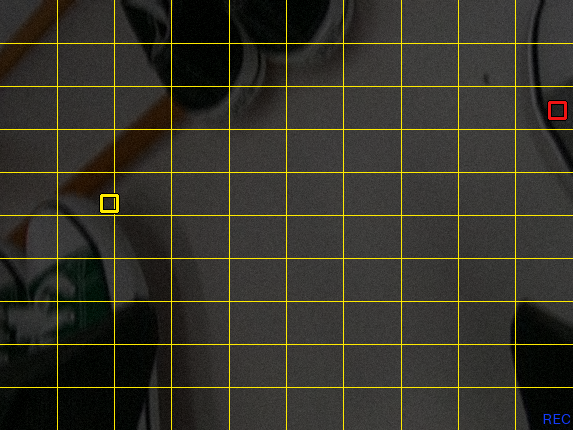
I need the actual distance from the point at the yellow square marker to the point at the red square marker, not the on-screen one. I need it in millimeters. The distance is about 352 mm.
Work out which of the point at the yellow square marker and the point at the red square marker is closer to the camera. Going with the point at the red square marker.
